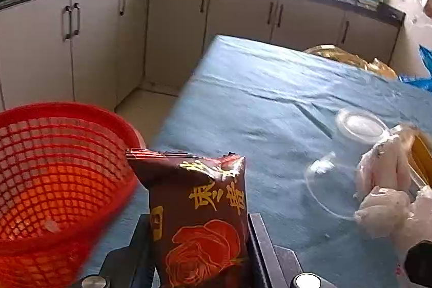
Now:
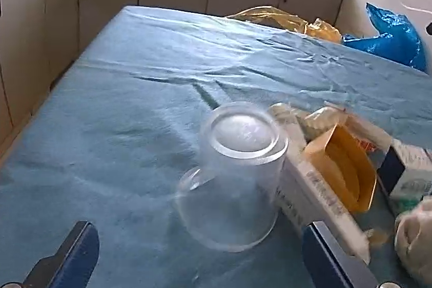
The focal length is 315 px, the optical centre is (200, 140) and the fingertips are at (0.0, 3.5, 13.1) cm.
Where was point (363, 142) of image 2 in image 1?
[430, 152]
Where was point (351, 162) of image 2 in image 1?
[423, 165]
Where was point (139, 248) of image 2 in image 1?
[283, 213]
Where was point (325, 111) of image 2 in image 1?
[402, 127]
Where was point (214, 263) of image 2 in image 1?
[337, 227]
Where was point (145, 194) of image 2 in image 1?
[279, 177]
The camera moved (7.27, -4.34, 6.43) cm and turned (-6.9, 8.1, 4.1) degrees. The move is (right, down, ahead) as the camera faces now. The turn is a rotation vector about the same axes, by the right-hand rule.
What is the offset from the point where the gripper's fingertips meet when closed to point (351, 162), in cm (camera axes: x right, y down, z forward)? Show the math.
In image 1: (423, 165)
Lens distortion: significant, but it mostly cancels in the depth
Corrected for the turn = (423, 165) rotated by (6.9, -8.1, -4.1) degrees = (362, 113)
Parallax in y = 113 − 162 = -49 px
Pixels from centre = 113 − 140 = -27 px
Depth = (focal length × move down − pixels from centre × move ahead) / parallax = (315 × (-4.34) − (-27) × 6.43) / (-49) = (-1367.1 − (-173.61)) / (-49) = -1193.49 / (-49) = 24.4 cm
Right of the camera ≈ 12.7 cm
Down from the camera ≈ 1.8 cm
From the fingertips = (right, down, depth) − fingertips = (12.7, 1.8, 24.4) − (0.0, 3.5, 13.1) = (12.7, -1.7, 11.3) cm
Between the fingers? no
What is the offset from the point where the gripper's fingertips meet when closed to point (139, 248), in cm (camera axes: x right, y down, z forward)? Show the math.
In image 1: (283, 213)
Lens distortion: too large to triangulate
Depth ≈ 18.9 cm
Right of the camera ≈ -3.9 cm
Down from the camera ≈ 6.8 cm
From the fingertips = (right, down, depth) − fingertips = (-3.9, 6.8, 18.9) − (0.0, 3.5, 13.1) = (-3.9, 3.3, 5.8) cm
Between the fingers? no
